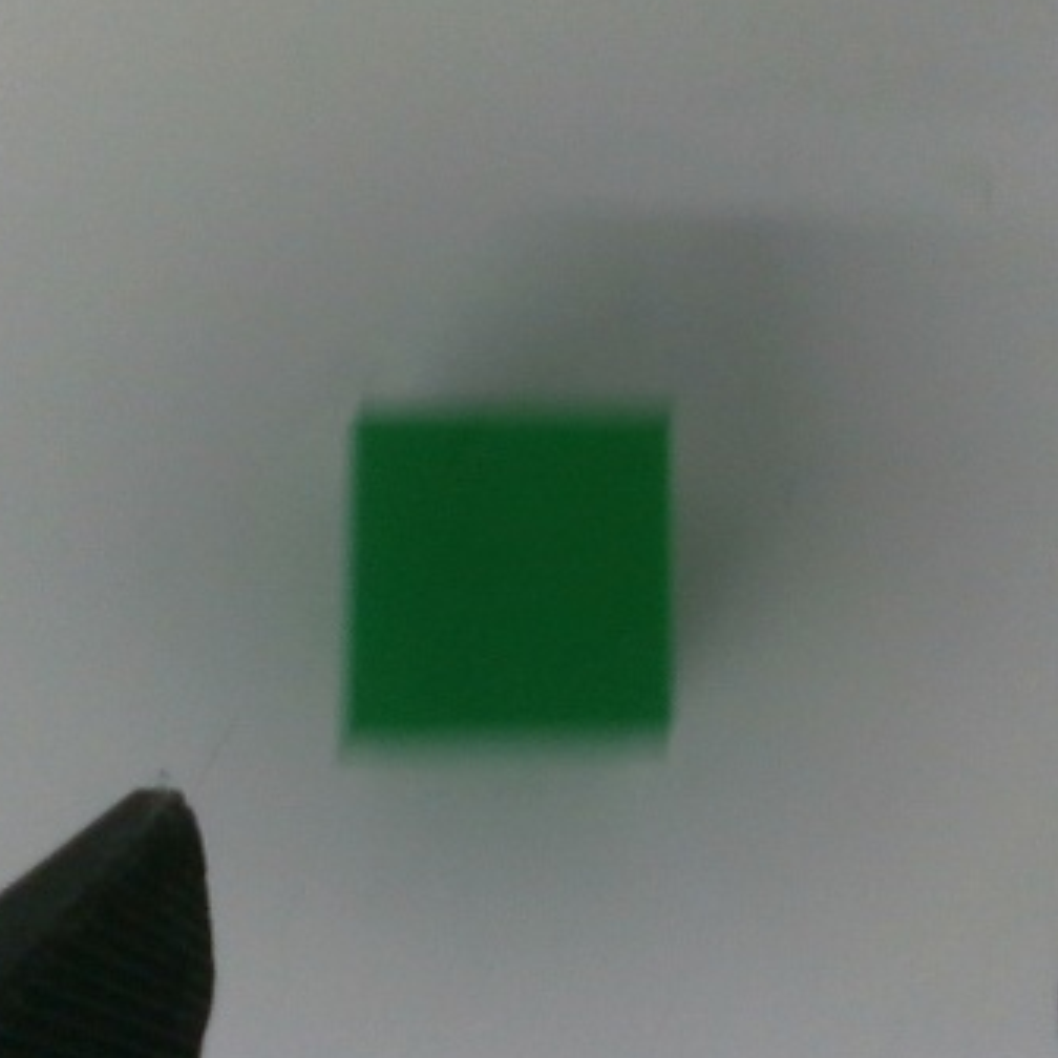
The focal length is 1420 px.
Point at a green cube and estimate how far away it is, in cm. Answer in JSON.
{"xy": [511, 499], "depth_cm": 21.3}
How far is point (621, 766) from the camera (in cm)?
26.2
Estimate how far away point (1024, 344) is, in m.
0.282
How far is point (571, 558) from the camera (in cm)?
21.3
